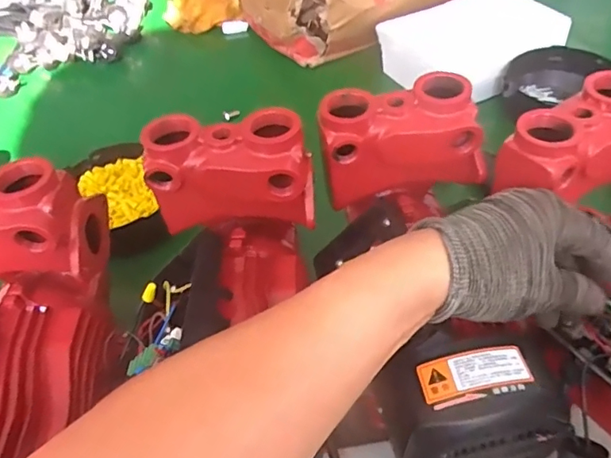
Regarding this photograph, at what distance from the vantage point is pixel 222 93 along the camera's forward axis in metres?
0.962

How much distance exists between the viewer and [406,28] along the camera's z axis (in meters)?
0.687

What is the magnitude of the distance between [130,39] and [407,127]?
0.674m

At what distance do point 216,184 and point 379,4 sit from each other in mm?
446

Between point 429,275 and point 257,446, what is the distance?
0.122 metres

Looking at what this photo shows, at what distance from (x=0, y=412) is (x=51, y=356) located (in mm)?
46

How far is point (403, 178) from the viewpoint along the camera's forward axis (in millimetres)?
397

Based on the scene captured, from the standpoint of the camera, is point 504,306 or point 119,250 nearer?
point 504,306

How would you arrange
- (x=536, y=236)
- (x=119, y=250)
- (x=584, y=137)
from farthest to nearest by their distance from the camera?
1. (x=119, y=250)
2. (x=584, y=137)
3. (x=536, y=236)

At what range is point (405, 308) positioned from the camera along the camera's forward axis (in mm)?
271

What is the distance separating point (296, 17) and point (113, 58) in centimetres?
31.4

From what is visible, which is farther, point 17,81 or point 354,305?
point 17,81

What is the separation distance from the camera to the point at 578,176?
1.132 feet

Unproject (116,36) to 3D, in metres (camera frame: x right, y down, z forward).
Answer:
(-0.311, -0.316, 0.847)

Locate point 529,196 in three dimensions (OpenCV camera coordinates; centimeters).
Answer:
(13.6, -2.0, 30.2)

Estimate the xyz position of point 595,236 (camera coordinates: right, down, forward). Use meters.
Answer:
(0.180, 0.004, 0.308)

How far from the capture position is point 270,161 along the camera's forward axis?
36.4cm

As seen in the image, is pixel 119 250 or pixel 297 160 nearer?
pixel 297 160

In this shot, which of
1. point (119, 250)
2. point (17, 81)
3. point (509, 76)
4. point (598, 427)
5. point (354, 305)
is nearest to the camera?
point (354, 305)

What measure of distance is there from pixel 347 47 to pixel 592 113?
483 mm

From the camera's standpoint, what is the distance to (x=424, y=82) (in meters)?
0.370

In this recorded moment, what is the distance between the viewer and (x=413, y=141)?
0.364m

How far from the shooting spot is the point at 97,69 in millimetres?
852
